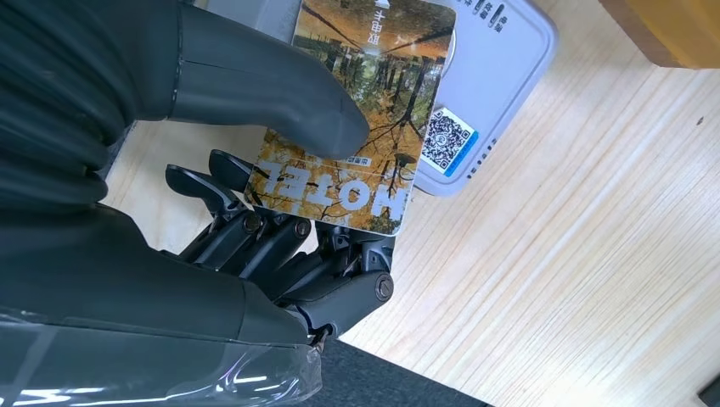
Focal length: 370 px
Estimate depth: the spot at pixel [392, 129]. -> Approximately 5 in.
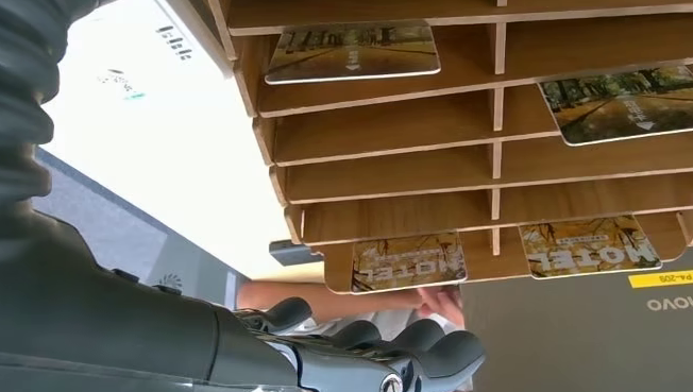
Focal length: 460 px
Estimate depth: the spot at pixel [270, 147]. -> Approximately 8 in.
